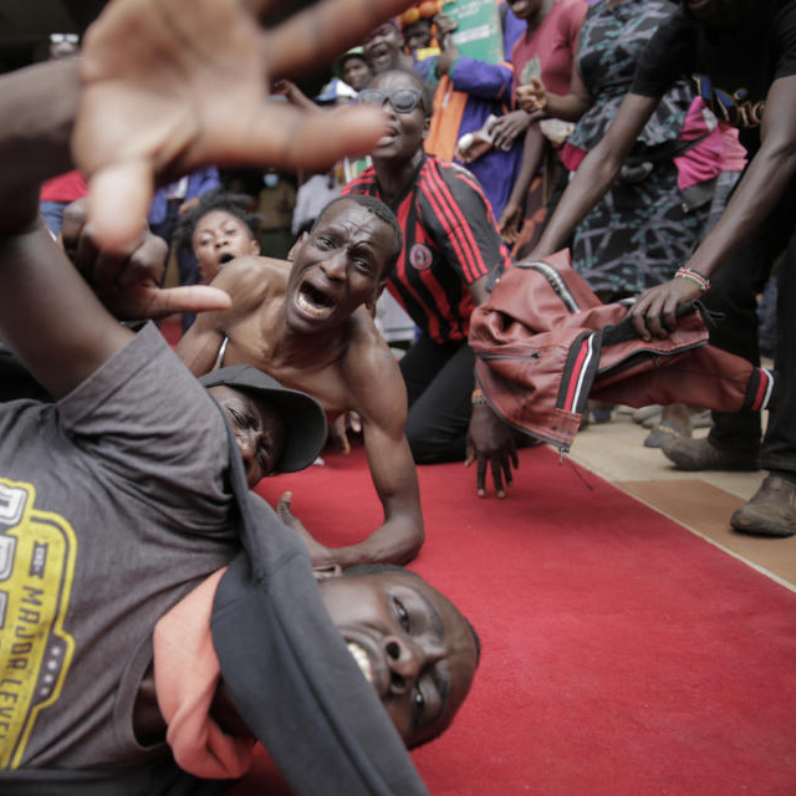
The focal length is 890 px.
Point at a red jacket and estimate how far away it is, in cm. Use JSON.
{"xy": [593, 356], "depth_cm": 186.3}
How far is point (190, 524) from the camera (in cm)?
108.9
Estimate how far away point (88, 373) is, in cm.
103.7
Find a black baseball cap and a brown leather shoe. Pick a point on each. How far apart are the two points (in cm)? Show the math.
Black baseball cap: pixel (286, 406), depth ≈ 148.2 cm
Brown leather shoe: pixel (709, 455), depth ≈ 247.7 cm
Offset across the image ≈ 120.6 cm
Depth offset = 247.7 - 148.2 = 99.5 cm
Straight-line distance = sqrt(offset across the image^2 + depth offset^2) = sqrt(120.6^2 + 99.5^2) = 156.3 cm
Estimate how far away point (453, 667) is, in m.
1.089
